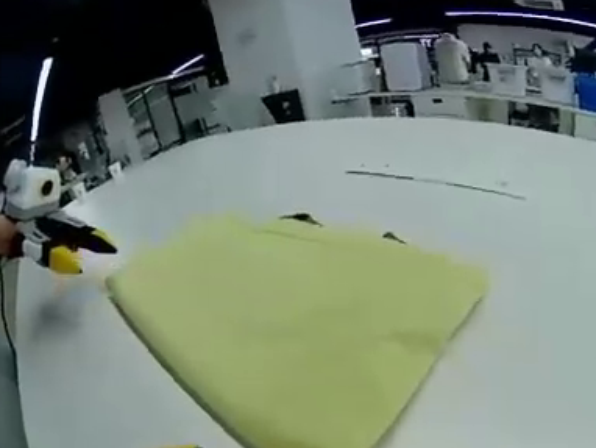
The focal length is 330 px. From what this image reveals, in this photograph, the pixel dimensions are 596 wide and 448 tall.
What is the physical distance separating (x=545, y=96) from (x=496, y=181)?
2.061 meters

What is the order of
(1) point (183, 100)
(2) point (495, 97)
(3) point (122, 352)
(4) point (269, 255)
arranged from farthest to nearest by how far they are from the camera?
(1) point (183, 100), (2) point (495, 97), (4) point (269, 255), (3) point (122, 352)

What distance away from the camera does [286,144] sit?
3.188ft

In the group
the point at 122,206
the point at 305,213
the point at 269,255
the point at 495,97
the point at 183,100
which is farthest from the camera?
the point at 183,100

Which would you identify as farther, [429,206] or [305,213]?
[305,213]

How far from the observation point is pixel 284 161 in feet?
2.457

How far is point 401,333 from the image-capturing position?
7.89 inches

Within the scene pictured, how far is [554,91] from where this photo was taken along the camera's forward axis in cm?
162.1

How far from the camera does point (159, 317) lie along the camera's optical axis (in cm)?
28.3

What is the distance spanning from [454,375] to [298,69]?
292.8 cm

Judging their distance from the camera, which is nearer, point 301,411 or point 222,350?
point 301,411

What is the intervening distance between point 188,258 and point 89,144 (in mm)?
5937

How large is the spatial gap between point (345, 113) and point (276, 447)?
321.6 cm

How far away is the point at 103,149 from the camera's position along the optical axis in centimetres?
503.4

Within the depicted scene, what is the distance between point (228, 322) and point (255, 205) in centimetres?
28.0

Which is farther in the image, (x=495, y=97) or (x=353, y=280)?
(x=495, y=97)

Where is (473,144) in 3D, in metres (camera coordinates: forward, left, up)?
(0.643, -0.378, 0.195)

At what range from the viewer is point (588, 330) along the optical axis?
161 mm

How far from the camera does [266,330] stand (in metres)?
0.238

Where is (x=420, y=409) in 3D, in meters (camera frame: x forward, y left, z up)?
(0.151, -0.068, -0.100)

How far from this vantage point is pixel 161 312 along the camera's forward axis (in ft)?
0.952

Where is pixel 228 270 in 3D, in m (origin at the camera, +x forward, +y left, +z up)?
(0.329, 0.071, -0.046)

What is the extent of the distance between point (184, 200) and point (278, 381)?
1.788ft
